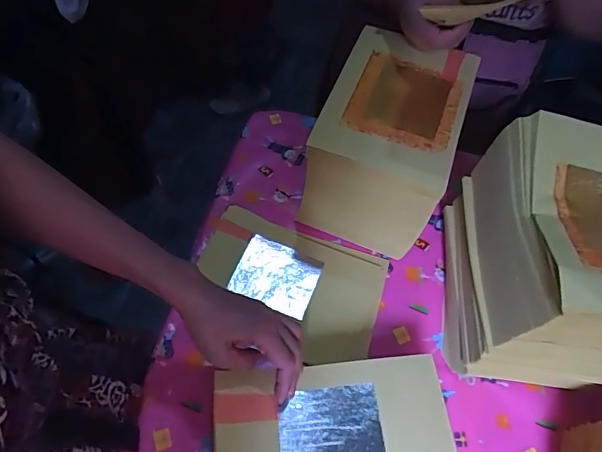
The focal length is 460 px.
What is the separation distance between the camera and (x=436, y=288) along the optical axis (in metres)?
0.63

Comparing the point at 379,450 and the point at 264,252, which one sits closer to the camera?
the point at 379,450

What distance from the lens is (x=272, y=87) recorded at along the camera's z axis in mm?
2016

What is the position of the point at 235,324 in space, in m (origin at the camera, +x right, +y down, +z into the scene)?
(-0.061, 0.091, 0.425)

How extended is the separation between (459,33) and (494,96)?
23.9cm

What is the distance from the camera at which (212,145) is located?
62.53 inches

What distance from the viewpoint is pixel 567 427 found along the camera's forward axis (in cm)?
55.7

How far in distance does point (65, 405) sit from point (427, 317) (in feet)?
1.41

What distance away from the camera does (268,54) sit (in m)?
1.91

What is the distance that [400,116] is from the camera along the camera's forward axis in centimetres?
53.7

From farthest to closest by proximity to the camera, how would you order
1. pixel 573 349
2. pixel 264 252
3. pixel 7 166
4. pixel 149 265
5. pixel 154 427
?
pixel 264 252 → pixel 154 427 → pixel 573 349 → pixel 149 265 → pixel 7 166

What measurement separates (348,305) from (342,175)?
17.9cm

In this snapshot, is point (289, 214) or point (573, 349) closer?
point (573, 349)

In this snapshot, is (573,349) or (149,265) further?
(573,349)

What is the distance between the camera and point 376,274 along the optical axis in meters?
0.62

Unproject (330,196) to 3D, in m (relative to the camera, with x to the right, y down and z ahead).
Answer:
(0.036, -0.036, 0.570)

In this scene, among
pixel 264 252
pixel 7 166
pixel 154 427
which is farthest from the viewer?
pixel 264 252

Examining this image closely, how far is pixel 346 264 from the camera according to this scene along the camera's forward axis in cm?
63.4

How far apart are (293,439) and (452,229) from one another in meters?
0.35

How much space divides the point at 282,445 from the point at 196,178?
1.23m

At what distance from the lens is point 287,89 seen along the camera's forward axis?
199.7 cm

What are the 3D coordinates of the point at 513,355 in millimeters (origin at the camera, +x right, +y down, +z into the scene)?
(225, 137, 492)

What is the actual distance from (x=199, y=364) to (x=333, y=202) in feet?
0.84
